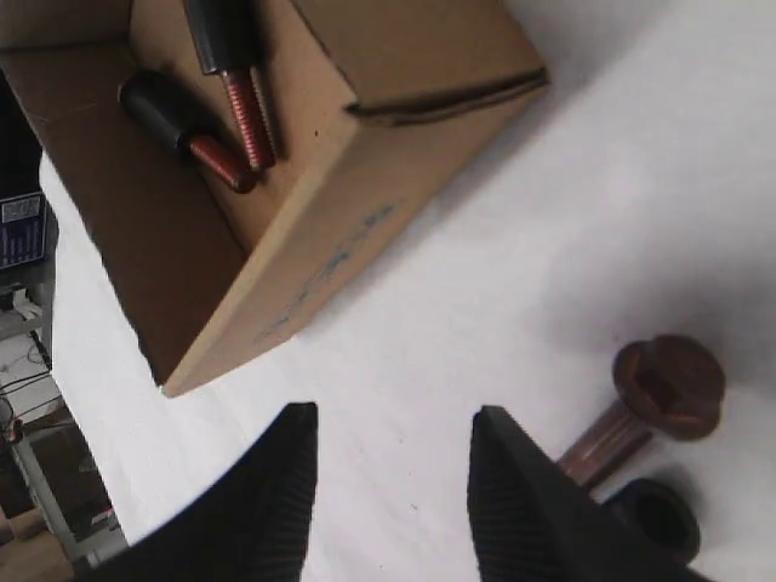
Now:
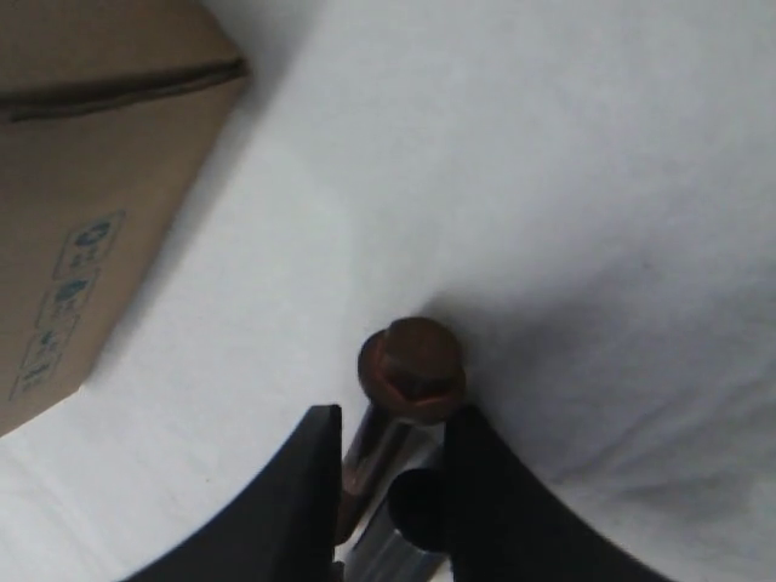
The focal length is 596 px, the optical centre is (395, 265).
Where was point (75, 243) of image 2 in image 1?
[365, 221]
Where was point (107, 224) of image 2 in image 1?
[390, 208]
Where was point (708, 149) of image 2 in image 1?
out of view
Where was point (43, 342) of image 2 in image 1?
[298, 299]
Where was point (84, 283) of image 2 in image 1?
[348, 254]
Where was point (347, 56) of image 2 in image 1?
[662, 71]
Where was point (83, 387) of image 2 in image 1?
[294, 338]
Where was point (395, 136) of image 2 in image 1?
[701, 155]
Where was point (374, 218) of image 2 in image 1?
[652, 232]
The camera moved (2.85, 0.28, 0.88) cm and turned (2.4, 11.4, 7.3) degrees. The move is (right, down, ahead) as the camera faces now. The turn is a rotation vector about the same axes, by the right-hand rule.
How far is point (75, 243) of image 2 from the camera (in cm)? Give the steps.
Match in image 1: (365, 221)
Lens distortion: small
With the camera's turn undone = (365, 221) rotated by (-2.4, -11.4, -7.3) degrees = (240, 257)
Disparity in x = 240 - 75 = 165 px
Pixels from centre = 240 - 395 = -155 px
Depth = (focal length * move right - pixels from centre * move ahead) / disparity = (596 * 2.85 - (-155) * 0.88) / 165 = (1698.6 - (-136.4)) / 165 = 1835 / 165 = 11.1 cm
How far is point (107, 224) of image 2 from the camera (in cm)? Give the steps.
Match in image 1: (390, 208)
Lens distortion: small
With the camera's turn undone = (390, 208) rotated by (-2.4, -11.4, -7.3) degrees = (264, 241)
Disparity in x = 264 - 107 = 157 px
Pixels from centre = 264 - 395 = -131 px
Depth = (focal length * move right - pixels from centre * move ahead) / disparity = (596 * 2.85 - (-131) * 0.88) / 157 = (1698.6 - (-115.28)) / 157 = 1813.88 / 157 = 11.6 cm
